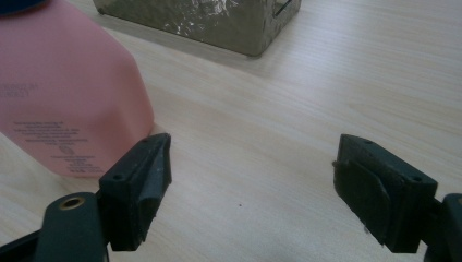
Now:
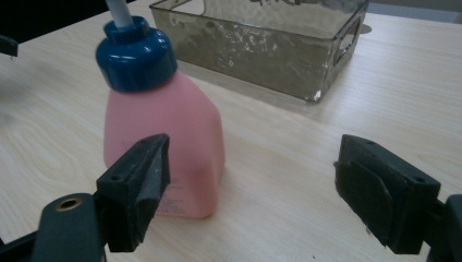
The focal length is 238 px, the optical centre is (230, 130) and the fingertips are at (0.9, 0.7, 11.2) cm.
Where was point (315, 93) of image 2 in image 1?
[256, 47]
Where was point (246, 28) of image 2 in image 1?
out of view
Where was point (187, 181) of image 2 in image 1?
[92, 133]
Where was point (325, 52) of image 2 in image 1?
[260, 3]
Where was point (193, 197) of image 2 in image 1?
[105, 151]
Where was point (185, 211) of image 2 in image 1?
[103, 169]
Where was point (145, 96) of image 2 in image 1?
[11, 23]
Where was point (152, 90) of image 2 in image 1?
[18, 14]
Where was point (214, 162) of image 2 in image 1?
[127, 113]
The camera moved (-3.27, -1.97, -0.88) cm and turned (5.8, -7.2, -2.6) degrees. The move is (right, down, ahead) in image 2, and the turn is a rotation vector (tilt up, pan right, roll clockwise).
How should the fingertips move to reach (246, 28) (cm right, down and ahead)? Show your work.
Match in image 1: out of view, so can't triangulate
Depth by eye ≈ 26.0 cm
Right of the camera = (x − centre x) × depth / focal length = (246 − 230) × 26.0 / 238 = 1.7 cm
Down from the camera = (y − centre y) × depth / focal length = (28 − 130) × 26.0 / 238 = -11.1 cm
From the fingertips = (right, down, depth) − fingertips = (1.7, -11.1, 26.0) − (0.9, 0.7, 11.2) = (0.8, -11.8, 14.8) cm
Would closing now pinch that exact spot? no
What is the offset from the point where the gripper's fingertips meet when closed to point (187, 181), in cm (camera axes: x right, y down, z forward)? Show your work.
Match in image 1: (92, 133)
Lens distortion: small
With the camera's turn undone = (92, 133) rotated by (-5.8, 7.2, 2.6) degrees = (128, 151)
Shift in x = 128 − 187 = -59 px
Pixels from centre = 128 − 230 = -102 px
Depth = (focal length × move right − pixels from centre × move ahead) / shift = (238 × (-3.27) − (-102) × (-0.88)) / (-59) = (-778.26 − 89.76) / (-59) = -868.02 / (-59) = 14.7 cm
Right of the camera = (x − centre x) × depth / focal length = (187 − 230) × 14.7 / 238 = -2.7 cm
Down from the camera = (y − centre y) × depth / focal length = (181 − 130) × 14.7 / 238 = 3.1 cm
From the fingertips = (right, down, depth) − fingertips = (-2.7, 3.1, 14.7) − (0.9, 0.7, 11.2) = (-3.6, 2.4, 3.5) cm
Would closing now pinch that exact spot? no
